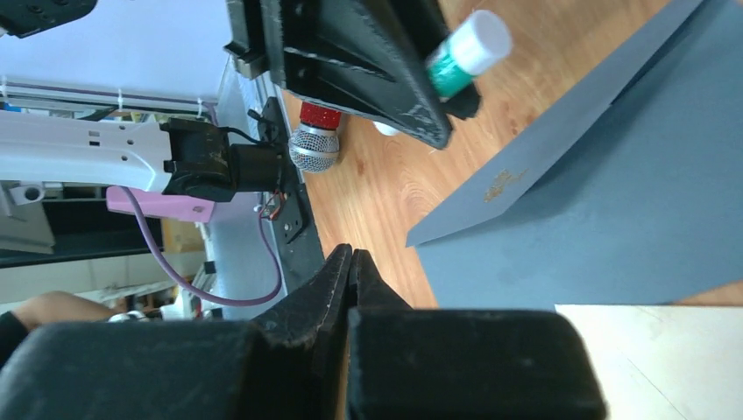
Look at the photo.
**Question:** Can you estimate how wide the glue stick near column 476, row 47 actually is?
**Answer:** 1.8 centimeters

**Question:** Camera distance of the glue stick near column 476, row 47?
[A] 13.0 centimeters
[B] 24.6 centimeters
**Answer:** A

